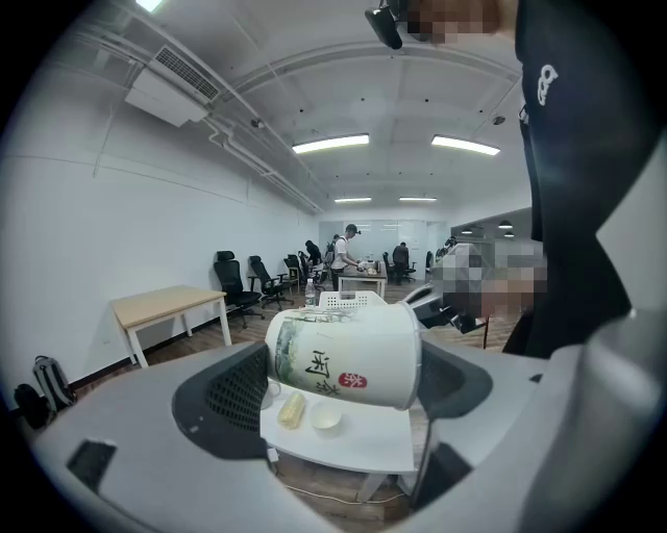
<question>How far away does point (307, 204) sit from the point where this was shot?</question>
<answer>The depth of point (307, 204) is 506.1 centimetres.</answer>
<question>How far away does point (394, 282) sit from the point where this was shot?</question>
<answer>The depth of point (394, 282) is 540.5 centimetres.</answer>
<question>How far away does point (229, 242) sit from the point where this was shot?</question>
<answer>The depth of point (229, 242) is 251.6 centimetres.</answer>
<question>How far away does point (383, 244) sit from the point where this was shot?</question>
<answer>The depth of point (383, 244) is 574.1 centimetres.</answer>
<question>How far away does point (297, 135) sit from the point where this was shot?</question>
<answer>The depth of point (297, 135) is 273.1 centimetres.</answer>
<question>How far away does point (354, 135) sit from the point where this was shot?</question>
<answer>The depth of point (354, 135) is 187.2 centimetres.</answer>
